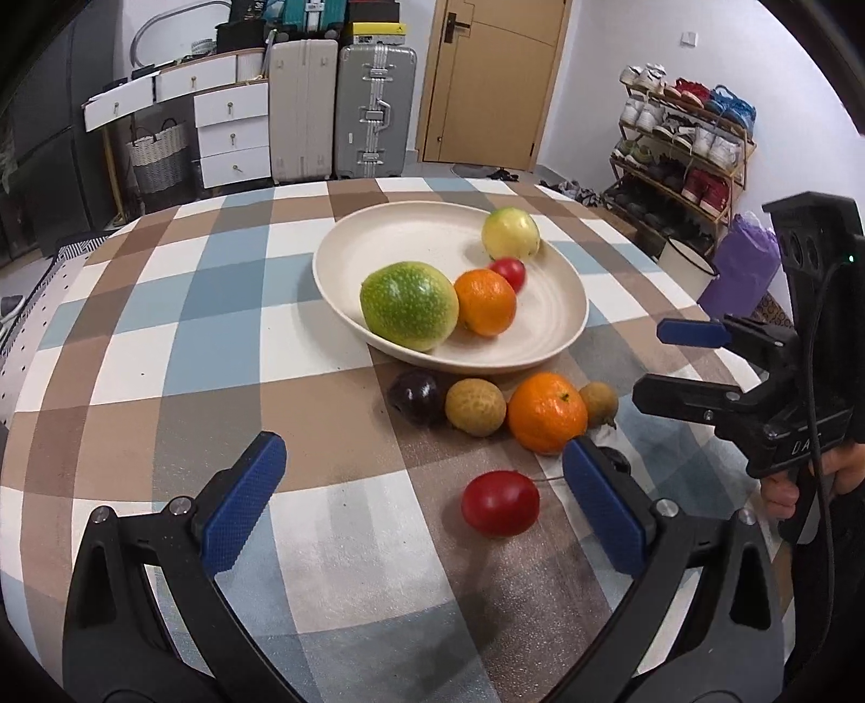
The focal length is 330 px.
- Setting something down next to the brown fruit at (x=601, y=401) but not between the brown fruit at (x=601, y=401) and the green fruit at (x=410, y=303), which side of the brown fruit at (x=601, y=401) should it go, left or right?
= right
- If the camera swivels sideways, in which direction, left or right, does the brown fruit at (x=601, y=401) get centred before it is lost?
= right
